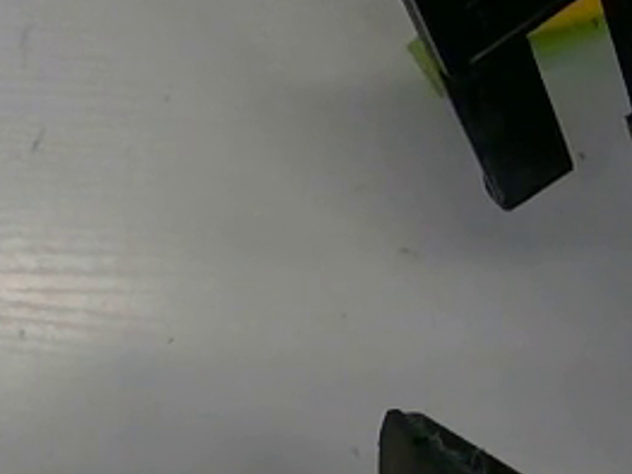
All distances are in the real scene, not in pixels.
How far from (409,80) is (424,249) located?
0.06m

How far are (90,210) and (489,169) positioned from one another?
156 mm

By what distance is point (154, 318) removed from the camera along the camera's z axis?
341 mm

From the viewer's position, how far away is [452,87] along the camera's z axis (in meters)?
0.23

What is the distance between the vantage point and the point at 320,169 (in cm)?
36.2

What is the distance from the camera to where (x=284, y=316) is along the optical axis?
1.155 ft

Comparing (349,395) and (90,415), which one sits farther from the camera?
(349,395)

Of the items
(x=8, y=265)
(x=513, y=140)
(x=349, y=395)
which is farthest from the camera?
(x=349, y=395)

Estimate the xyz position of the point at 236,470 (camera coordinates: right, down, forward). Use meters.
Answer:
(-0.029, 0.085, 0.341)

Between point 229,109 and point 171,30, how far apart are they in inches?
1.44

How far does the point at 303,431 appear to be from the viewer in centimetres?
34.8

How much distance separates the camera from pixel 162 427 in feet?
1.10

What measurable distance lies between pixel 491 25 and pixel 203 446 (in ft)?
0.62

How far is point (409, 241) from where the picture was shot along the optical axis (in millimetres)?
366

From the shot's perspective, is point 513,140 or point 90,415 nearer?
point 513,140

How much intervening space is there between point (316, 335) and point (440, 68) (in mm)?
155

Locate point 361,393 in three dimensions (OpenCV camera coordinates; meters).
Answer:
(0.016, 0.058, 0.355)

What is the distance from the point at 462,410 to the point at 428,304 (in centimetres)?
4.2

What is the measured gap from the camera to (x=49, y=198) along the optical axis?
13.28 inches

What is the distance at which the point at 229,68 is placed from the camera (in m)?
0.36

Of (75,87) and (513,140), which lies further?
(75,87)

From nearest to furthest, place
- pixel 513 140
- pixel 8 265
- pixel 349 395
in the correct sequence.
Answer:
pixel 513 140 < pixel 8 265 < pixel 349 395

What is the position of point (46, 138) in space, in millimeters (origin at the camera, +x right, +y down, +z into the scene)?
(-98, -36, 340)
